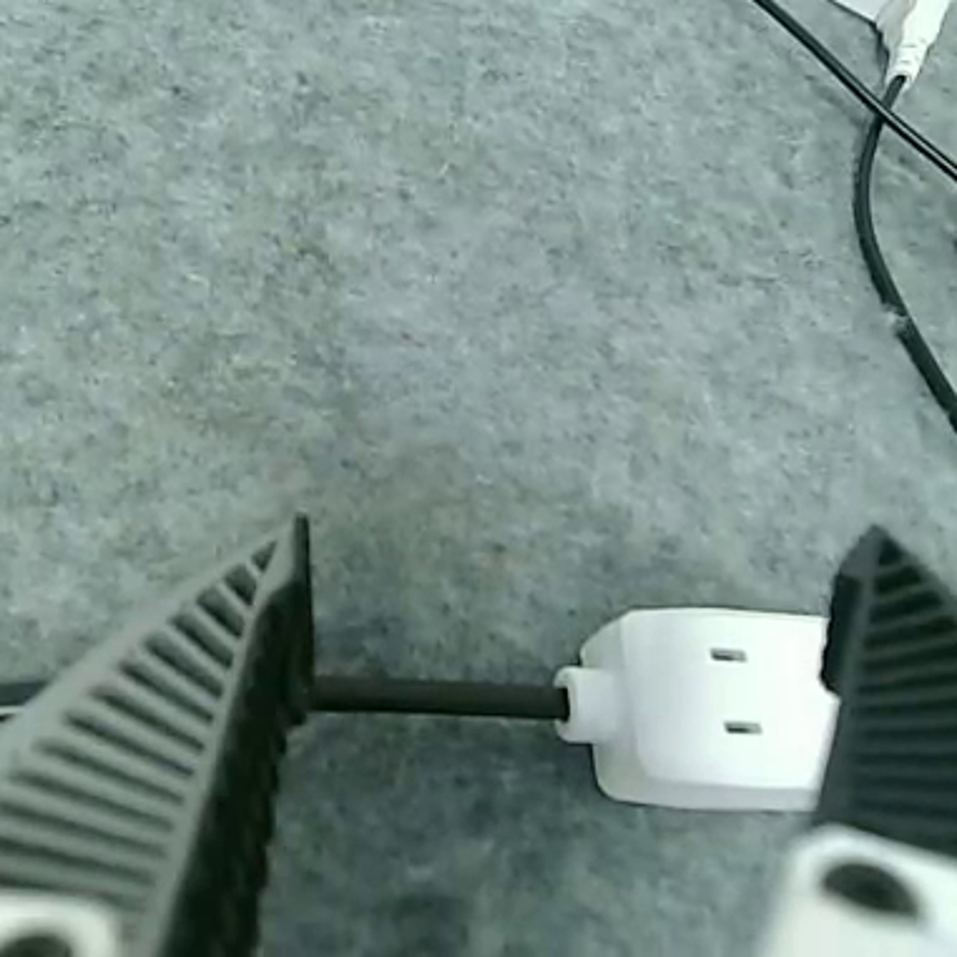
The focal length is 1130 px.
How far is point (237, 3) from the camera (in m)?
0.276
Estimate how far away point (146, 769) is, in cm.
8.6
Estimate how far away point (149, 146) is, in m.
0.242
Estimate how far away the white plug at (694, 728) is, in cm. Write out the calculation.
True span: about 3.2 cm
Edges: (691, 808), (699, 609)
Apparent span = sqrt((699 - 691)^2 + (808 - 609)^2) = 199 px
Distance = focal length * true span / apparent span = 1130 * 3.2 / 199 = 18.2 cm
